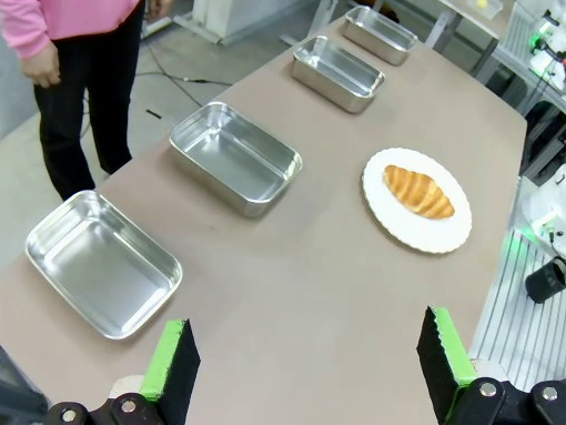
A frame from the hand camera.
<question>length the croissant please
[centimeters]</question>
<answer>13.4 centimetres.</answer>
